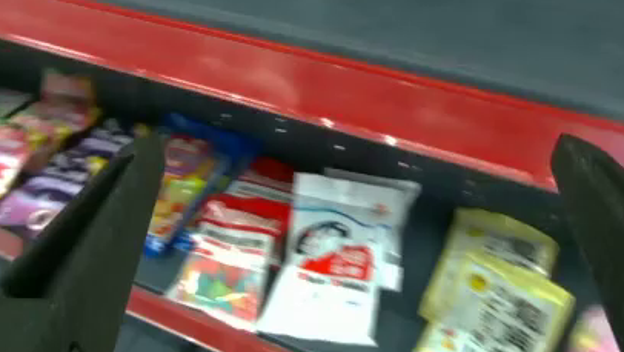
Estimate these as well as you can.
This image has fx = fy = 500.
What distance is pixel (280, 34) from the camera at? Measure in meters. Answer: The distance from the camera to pixel (280, 34) is 0.298 meters.
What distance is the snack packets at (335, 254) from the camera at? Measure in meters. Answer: The distance from the camera to the snack packets at (335, 254) is 0.642 meters.
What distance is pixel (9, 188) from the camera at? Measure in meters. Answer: The distance from the camera to pixel (9, 188) is 0.788 meters.
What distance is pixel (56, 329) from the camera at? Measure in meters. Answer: The distance from the camera to pixel (56, 329) is 0.076 meters.
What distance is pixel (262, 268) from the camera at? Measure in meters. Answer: The distance from the camera to pixel (262, 268) is 0.646 meters.
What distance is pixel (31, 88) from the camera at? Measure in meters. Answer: The distance from the camera to pixel (31, 88) is 0.994 meters.
